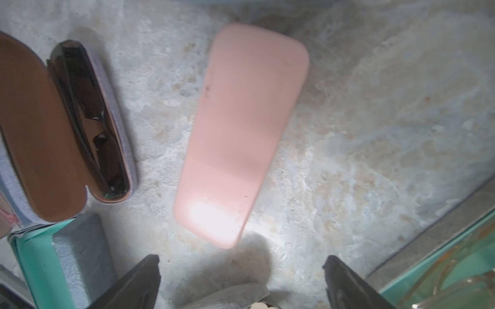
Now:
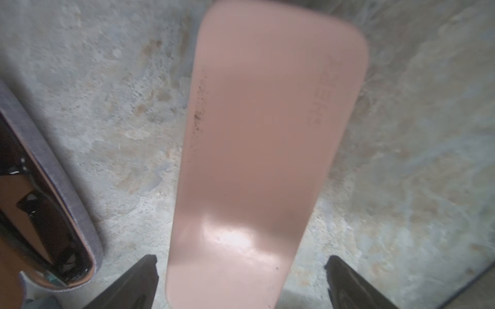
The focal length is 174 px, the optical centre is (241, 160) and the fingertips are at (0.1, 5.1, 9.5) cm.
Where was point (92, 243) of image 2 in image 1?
[132, 174]
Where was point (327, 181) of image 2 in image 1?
[293, 149]
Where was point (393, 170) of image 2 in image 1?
[341, 146]
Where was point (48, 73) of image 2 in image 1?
[125, 58]
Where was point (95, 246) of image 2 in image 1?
[133, 176]
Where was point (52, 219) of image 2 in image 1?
[111, 153]
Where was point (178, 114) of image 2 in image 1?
[199, 92]
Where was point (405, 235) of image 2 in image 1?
[350, 200]
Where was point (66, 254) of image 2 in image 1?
[115, 179]
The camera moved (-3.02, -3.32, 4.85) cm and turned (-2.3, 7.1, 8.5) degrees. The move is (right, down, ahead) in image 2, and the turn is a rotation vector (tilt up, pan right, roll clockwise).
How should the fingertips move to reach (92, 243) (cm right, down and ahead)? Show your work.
Match in image 1: (132, 174)
Lens distortion: small
With the camera's turn undone = (132, 174) rotated by (2.3, -7.1, -8.5) degrees = (103, 187)
Parallax in y = 187 - 243 = -56 px
Pixels from centre = 187 - 160 = 27 px
Depth = (focal length · move down - pixels from centre · move ahead) / parallax = (174 · (-3.32) - 27 · 4.85) / (-56) = (-577.68 - 130.95) / (-56) = -708.63 / (-56) = 12.7 cm
Right of the camera ≈ -10.9 cm
Down from the camera ≈ 5.7 cm
Offset = (right, down, depth) - fingertips = (-10.9, 5.7, 12.7) - (0.1, 5.1, 9.5) = (-11.0, 0.6, 3.2) cm
Would the fingertips close on that exact spot? no
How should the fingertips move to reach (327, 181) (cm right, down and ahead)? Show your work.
Match in image 1: (293, 149)
Lens distortion: small
With the camera's turn undone = (293, 149) rotated by (2.3, -7.1, -8.5) degrees = (268, 137)
Parallax in x = 268 - 327 = -59 px
Pixels from centre = 268 - 241 = 27 px
Depth = (focal length · move right - pixels from centre · move ahead) / parallax = (174 · (-3.02) - 27 · 4.85) / (-59) = (-525.48 - 130.95) / (-59) = -656.43 / (-59) = 11.1 cm
Right of the camera = (x - centre x) · depth / focal length = (327 - 241) · 11.1 / 174 = 5.5 cm
Down from the camera = (y - centre y) · depth / focal length = (181 - 160) · 11.1 / 174 = 1.3 cm
Offset = (right, down, depth) - fingertips = (5.5, 1.3, 11.1) - (0.1, 5.1, 9.5) = (5.4, -3.8, 1.6) cm
Would the fingertips close on that exact spot? no
